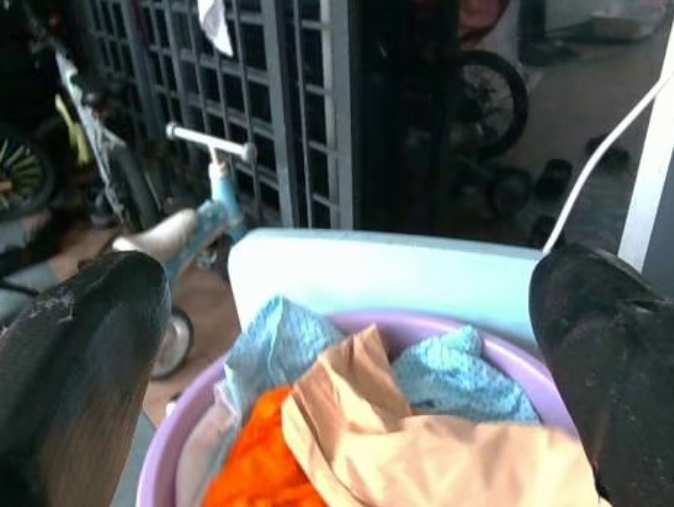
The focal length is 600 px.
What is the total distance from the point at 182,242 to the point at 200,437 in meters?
0.976

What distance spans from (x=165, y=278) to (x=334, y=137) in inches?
48.19

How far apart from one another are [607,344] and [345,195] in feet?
4.117

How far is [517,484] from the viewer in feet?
1.275

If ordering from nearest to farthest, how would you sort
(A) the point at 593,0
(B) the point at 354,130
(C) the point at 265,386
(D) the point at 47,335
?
(D) the point at 47,335
(C) the point at 265,386
(A) the point at 593,0
(B) the point at 354,130

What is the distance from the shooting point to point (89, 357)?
69mm

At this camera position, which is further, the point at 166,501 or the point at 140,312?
the point at 166,501

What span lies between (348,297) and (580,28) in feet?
2.177

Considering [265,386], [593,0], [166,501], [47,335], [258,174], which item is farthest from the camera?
[258,174]

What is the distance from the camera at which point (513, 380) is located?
0.503m

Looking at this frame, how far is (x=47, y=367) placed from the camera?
63 mm

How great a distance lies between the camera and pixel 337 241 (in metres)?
0.587

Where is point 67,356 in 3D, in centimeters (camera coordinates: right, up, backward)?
(-3.1, -1.2, -6.6)

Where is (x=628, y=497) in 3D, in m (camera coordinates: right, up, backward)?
(0.038, -0.032, -0.077)

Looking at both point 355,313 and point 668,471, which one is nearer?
point 668,471

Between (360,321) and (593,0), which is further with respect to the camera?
(593,0)

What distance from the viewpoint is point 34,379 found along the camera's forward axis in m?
0.061

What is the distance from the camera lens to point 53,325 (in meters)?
0.068

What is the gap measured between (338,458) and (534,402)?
18.1 centimetres

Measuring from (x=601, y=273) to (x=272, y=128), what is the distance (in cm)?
141.0

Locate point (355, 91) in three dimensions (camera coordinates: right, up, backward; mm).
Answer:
(38, 338, -1230)

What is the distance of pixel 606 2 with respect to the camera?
91.7cm

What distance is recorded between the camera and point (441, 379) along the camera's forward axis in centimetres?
51.9
